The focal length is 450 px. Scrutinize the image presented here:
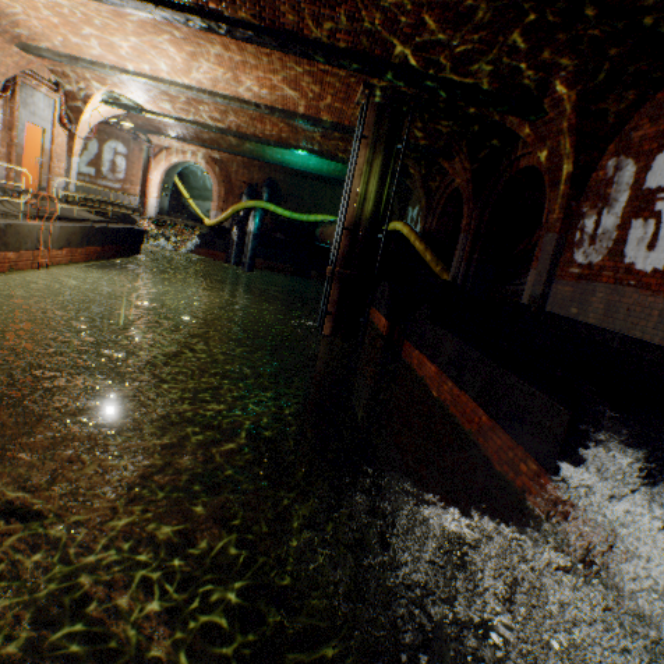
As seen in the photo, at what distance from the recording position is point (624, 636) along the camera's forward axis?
342cm

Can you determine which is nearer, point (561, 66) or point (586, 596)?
point (586, 596)

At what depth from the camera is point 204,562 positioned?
881cm

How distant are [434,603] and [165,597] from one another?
255 inches

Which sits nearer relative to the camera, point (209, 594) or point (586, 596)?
point (586, 596)

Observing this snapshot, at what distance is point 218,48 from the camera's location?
9.98 m

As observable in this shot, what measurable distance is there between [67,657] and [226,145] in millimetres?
20189

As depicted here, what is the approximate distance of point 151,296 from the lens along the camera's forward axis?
2592 centimetres

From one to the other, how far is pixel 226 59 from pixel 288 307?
16669 millimetres

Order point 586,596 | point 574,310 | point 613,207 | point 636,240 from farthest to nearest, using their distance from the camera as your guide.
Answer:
point 574,310, point 613,207, point 636,240, point 586,596

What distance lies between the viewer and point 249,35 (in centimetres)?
774

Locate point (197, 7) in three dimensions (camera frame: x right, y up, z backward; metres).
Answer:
(-2.22, 5.39, -7.47)

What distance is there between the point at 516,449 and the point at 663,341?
288cm

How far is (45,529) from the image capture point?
881cm

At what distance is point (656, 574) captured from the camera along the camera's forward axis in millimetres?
3145

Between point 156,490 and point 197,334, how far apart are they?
46.6ft

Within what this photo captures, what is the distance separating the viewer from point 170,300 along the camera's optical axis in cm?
2605

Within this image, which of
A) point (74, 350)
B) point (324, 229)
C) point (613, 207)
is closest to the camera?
point (613, 207)

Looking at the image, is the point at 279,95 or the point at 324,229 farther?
the point at 324,229

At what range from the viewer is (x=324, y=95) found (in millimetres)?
11358

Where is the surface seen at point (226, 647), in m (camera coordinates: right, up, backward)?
(-1.62, -4.90, -7.04)

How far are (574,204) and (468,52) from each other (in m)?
3.58

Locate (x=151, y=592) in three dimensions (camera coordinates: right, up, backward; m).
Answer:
(-3.14, -4.54, -7.96)
